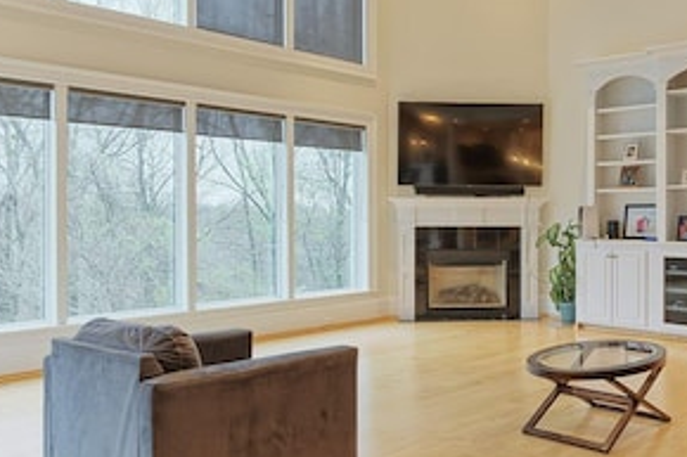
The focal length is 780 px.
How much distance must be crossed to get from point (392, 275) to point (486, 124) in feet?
6.49

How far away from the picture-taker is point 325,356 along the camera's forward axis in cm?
304

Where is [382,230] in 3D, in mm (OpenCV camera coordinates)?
(451, 22, 8530)

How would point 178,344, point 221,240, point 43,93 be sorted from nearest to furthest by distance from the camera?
point 178,344 → point 43,93 → point 221,240

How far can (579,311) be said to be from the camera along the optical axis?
25.4 feet

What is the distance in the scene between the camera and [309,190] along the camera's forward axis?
8.02 m

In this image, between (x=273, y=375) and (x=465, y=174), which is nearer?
(x=273, y=375)

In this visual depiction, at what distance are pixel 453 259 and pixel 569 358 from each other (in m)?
4.32

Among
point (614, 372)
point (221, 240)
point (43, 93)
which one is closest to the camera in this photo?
point (614, 372)

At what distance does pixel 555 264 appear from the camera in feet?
27.9

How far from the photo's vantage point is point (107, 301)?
6.51 m

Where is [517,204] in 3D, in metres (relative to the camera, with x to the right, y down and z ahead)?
(1.94, -0.26, 8.42)

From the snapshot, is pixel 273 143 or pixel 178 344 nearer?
pixel 178 344

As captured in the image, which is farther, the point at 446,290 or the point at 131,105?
the point at 446,290

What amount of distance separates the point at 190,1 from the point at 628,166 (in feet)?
14.9

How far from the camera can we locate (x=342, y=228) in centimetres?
836

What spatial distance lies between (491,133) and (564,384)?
15.9ft

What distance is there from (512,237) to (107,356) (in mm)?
6317

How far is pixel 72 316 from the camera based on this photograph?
625 cm

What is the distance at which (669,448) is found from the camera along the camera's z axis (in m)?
3.83

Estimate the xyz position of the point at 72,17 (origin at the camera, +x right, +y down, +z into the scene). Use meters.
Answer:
(-2.07, -1.63, 6.22)

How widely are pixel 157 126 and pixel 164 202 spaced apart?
0.65 m

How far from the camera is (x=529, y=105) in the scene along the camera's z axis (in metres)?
8.50
